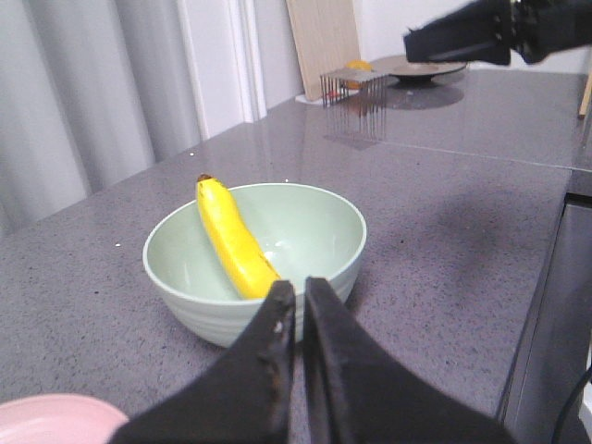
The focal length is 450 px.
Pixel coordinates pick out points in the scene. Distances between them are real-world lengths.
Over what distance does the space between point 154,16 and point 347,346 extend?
0.78 meters

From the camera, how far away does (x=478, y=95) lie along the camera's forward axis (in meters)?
1.08

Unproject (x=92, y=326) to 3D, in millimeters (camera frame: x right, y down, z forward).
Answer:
(-195, 118, 441)

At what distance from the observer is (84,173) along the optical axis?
71.3 centimetres

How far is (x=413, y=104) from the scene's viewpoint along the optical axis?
40.52 inches

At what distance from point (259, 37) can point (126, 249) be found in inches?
22.55

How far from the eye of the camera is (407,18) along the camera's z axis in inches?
47.53

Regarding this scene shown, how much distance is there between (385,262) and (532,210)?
23.1cm

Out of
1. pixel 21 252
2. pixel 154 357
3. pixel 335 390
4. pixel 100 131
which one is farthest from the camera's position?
pixel 100 131

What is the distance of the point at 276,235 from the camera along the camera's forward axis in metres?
0.50

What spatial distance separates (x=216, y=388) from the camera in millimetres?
65

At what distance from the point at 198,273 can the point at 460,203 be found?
1.206 feet

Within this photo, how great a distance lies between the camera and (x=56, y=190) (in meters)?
0.68

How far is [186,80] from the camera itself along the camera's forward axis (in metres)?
0.83

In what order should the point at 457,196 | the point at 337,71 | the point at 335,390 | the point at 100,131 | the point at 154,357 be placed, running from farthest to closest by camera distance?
1. the point at 337,71
2. the point at 100,131
3. the point at 457,196
4. the point at 154,357
5. the point at 335,390

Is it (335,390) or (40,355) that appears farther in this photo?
(40,355)

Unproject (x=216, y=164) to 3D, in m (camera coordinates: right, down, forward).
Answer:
(-0.137, -0.068, 0.781)

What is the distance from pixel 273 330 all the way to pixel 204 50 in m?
0.83

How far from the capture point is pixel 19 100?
24.24 inches

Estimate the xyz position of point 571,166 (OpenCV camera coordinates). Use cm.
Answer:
(42.3, -5.6, 70.9)

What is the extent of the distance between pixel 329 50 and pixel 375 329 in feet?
2.79

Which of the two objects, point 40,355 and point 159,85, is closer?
point 40,355
